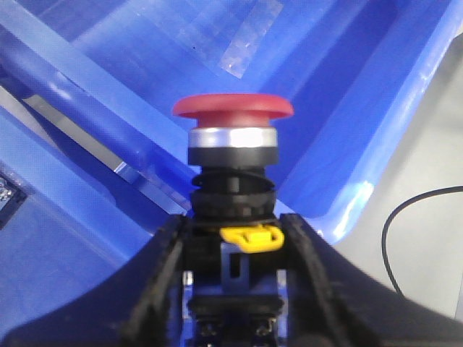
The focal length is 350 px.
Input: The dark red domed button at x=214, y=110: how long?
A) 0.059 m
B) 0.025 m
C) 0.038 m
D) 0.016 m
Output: C)
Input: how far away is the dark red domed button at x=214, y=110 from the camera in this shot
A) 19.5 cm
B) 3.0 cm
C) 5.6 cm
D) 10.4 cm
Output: D)
